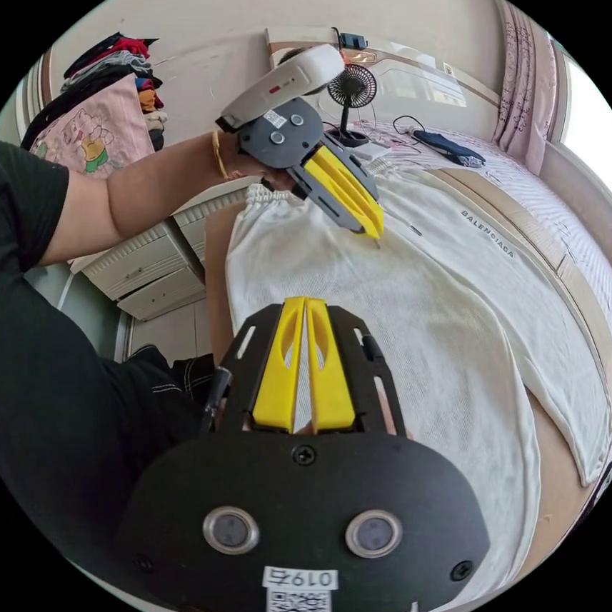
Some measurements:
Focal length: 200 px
depth of the spot at (439, 389) Roughly 242 millimetres from the viewpoint.
Depth estimate for the spot at (341, 288), please. Approximately 347 millimetres.
Say the depth of the spot at (301, 235). Approximately 414 millimetres.
How much distance separates the camera from the spot at (404, 228)? The camera is 408 millimetres from the spot at (404, 228).
